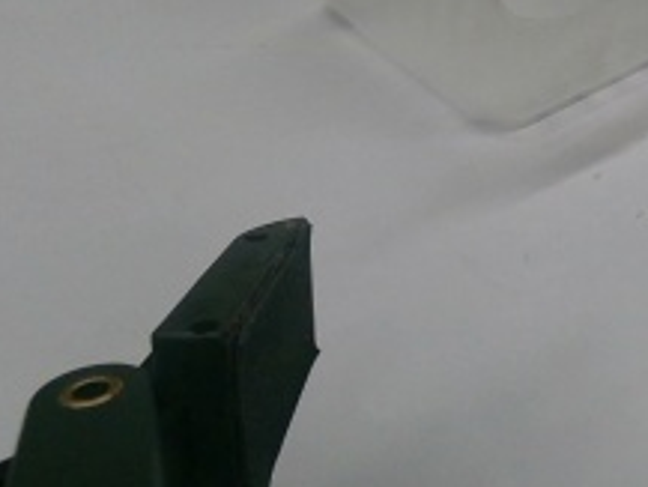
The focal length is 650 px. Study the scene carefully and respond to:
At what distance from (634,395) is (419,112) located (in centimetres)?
13.8

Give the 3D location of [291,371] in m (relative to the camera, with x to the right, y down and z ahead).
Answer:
(-0.004, 0.017, 0.089)

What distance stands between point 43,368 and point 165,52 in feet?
0.497

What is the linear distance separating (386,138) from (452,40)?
4.4cm

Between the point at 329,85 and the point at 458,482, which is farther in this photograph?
the point at 329,85

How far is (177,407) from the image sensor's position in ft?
0.242

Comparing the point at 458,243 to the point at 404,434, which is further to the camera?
the point at 458,243

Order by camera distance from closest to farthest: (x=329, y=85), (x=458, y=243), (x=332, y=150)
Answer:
(x=458, y=243)
(x=332, y=150)
(x=329, y=85)

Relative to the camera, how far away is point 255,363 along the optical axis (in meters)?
0.077

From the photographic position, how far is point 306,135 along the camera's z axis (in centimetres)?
24.7

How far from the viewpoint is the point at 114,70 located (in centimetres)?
27.4

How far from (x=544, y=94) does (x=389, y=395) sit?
0.138 meters

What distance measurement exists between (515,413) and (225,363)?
120 mm

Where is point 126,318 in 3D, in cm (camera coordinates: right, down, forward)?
(-5.4, 2.1, 19.3)

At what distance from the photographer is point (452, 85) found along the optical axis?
0.820 ft

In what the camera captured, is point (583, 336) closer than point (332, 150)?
Yes

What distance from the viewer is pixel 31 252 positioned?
21.0 cm

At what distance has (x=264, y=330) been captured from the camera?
0.262 feet

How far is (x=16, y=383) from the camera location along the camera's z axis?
0.180 m

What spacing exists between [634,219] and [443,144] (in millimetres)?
76

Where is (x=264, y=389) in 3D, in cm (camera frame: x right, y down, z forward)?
(-0.7, 1.7, 8.0)

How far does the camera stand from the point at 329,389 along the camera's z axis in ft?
0.576

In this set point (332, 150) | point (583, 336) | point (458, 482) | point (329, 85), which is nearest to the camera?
point (458, 482)
